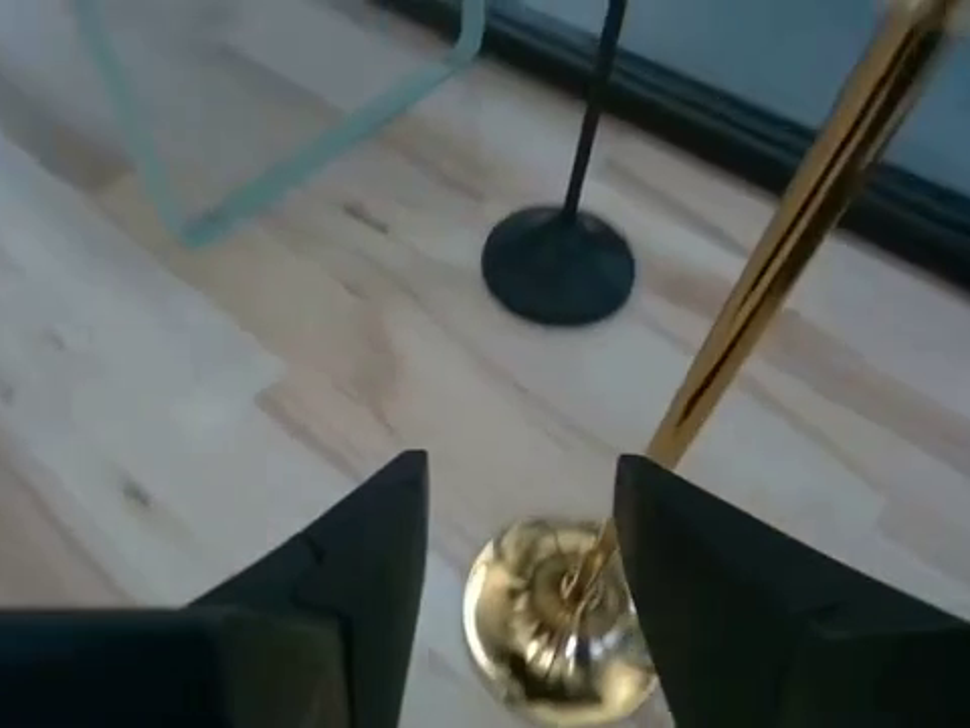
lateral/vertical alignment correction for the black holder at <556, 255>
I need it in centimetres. Right by 3.1 centimetres and up by 0.0 centimetres.
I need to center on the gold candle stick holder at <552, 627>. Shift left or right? Right.
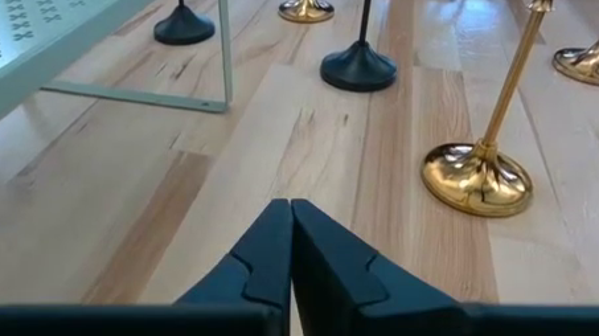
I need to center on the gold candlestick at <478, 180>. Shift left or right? Right.
